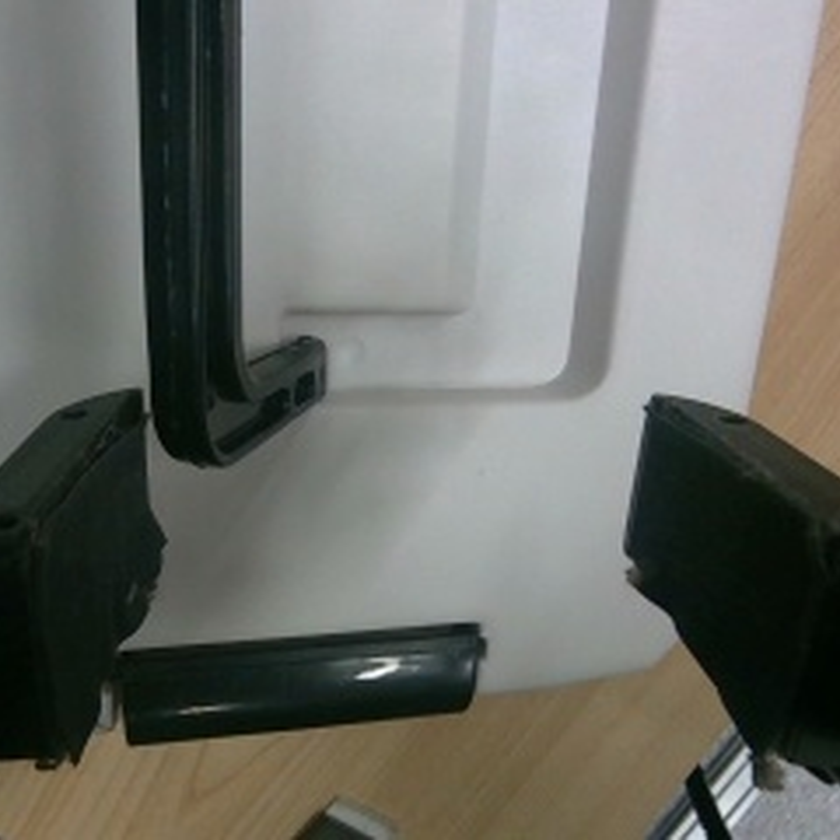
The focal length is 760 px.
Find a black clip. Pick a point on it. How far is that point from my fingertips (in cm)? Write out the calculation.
Where the fingertips would meet: at (391, 464), depth ≈ 11.2 cm
Black clip: at (295, 684), depth ≈ 14.6 cm
Ahead = object depth - fingertip depth = 14.6 - 11.2 = 3.4 cm
Right of the fingertips ≈ -1.5 cm
Down from the fingertips ≈ 4.4 cm
Total distance = √(ahead² + right² + down²) = √(3.4² + (-1.5)² + 4.4²) = 5.8 cm
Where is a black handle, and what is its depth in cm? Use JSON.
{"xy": [201, 246], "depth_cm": 8.3}
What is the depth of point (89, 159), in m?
0.121
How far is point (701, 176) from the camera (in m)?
0.139
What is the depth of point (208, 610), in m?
0.144
